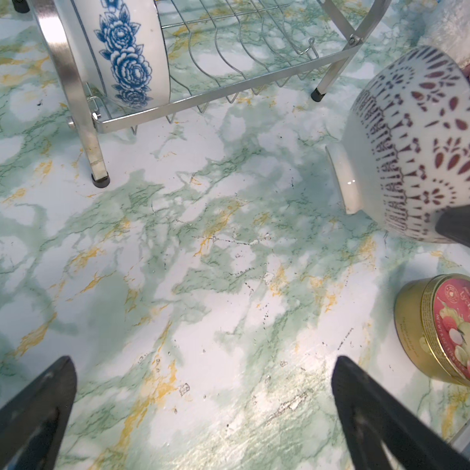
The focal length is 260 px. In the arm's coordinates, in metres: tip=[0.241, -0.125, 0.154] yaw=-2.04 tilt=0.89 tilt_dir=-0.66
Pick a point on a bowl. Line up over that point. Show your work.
Bowl: pixel (414, 159)
Spot straight below the gripper: (160, 352)
Error right in the picture ≈ 0.105 m
Error up in the picture ≈ 0.087 m
Picture right, in the arm's axes = (cos(yaw), sin(yaw)) = (cos(-2.04), sin(-2.04)) = (-0.452, -0.892)
Picture up, in the arm's axes = (-sin(yaw), cos(yaw)) = (0.892, -0.452)
Move = error right × picture right + error up × picture up = 0.105 × (-0.452, -0.892) + 0.087 × (0.892, -0.452) = (0.030, -0.133) m
Target = tip + move = (0.241, -0.125) + (0.030, -0.133) = (0.271, -0.258) m
Distance to move = √(0.030² + (-0.133)²) = 0.136 m
Already lined up (within 0.02 m)? 0.136 ≥ 0.02, so no
